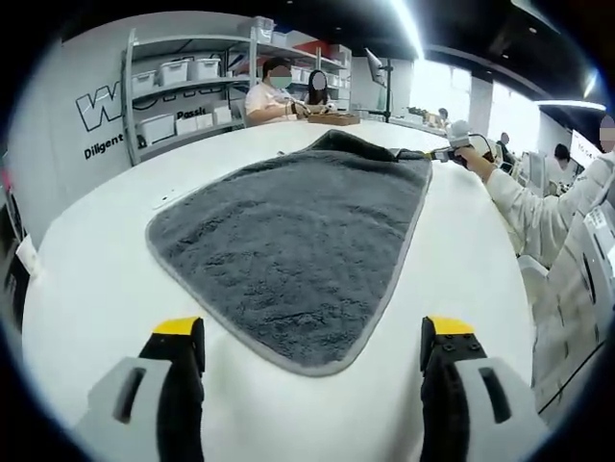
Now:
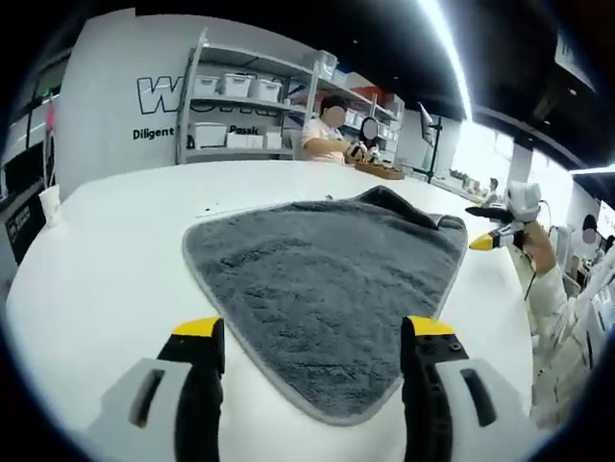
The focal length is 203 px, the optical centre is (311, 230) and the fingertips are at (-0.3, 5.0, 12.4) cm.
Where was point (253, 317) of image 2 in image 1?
[216, 284]
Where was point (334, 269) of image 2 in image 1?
[290, 220]
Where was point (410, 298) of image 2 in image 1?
[374, 232]
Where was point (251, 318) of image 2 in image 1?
[215, 285]
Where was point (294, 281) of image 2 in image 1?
[251, 240]
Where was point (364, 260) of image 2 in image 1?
[320, 204]
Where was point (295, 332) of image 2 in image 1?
[258, 288]
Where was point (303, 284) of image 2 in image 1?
[259, 241]
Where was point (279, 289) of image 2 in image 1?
[237, 251]
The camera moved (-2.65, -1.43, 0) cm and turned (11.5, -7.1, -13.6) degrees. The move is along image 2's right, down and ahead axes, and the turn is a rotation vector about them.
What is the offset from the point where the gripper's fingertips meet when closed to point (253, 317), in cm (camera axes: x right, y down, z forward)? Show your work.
Same point in image 1: (216, 284)
Lens distortion: too large to triangulate
Depth by eye: about 16.1 cm
Right of the camera: about -5.1 cm
Down from the camera: about 7.6 cm
From the fingertips = (right, down, depth) - fingertips = (-5.1, 7.6, 16.1) - (-0.3, 5.0, 12.4) = (-4.8, 2.6, 3.7) cm
Between the fingers? no
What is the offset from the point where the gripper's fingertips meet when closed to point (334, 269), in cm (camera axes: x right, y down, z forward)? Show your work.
Same point in image 1: (290, 220)
Lens distortion: small
Corrected for the turn = (290, 220) rotated by (-11.5, 7.1, 13.6) degrees = (313, 259)
Shift in x = 313 - 334 = -21 px
Pixels from centre = 313 - 311 = 2 px
Depth = (focal length * move right - pixels from centre * move ahead) / shift = (203 * (-2.65) - 2 * 0) / (-21) = (-537.95 - 0) / (-21) = -537.95 / (-21) = 25.6 cm
Right of the camera = (x - centre x) * depth / focal length = (334 - 311) * 25.6 / 203 = 2.9 cm
Down from the camera = (y - centre y) * depth / focal length = (269 - 230) * 25.6 / 203 = 4.9 cm
From the fingertips = (right, down, depth) - fingertips = (2.9, 4.9, 25.6) - (-0.3, 5.0, 12.4) = (3.2, -0.1, 13.2) cm
Between the fingers? no
